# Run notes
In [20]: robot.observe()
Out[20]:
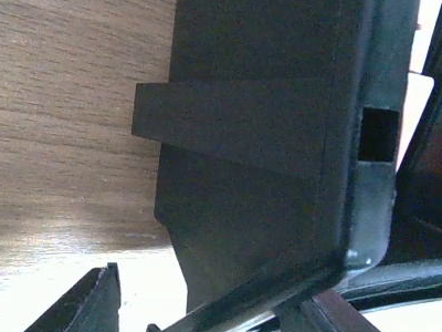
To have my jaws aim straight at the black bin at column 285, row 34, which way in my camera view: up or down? Up
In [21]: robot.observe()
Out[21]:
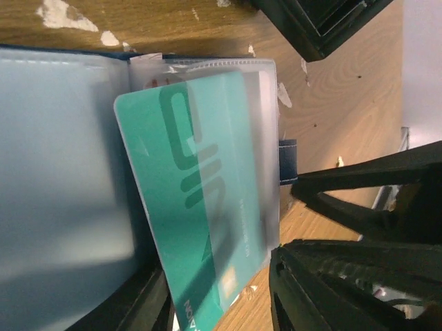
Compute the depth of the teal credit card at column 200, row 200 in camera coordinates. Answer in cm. 8.4 centimeters
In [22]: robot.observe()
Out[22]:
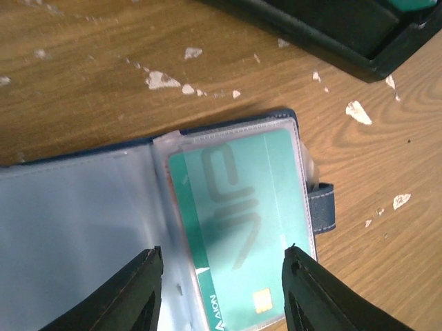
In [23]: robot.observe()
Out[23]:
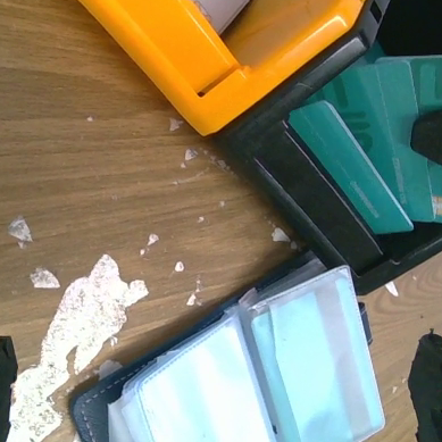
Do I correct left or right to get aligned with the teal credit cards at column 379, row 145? Right
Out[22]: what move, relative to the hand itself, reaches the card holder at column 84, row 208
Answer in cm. Left 4.8 centimeters, up 1.9 centimeters, forward 0.7 centimeters
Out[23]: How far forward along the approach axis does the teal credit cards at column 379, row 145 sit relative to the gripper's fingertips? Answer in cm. 11.9 centimeters
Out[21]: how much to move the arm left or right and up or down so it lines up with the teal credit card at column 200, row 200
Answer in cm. Left 0.7 centimeters, up 2.7 centimeters
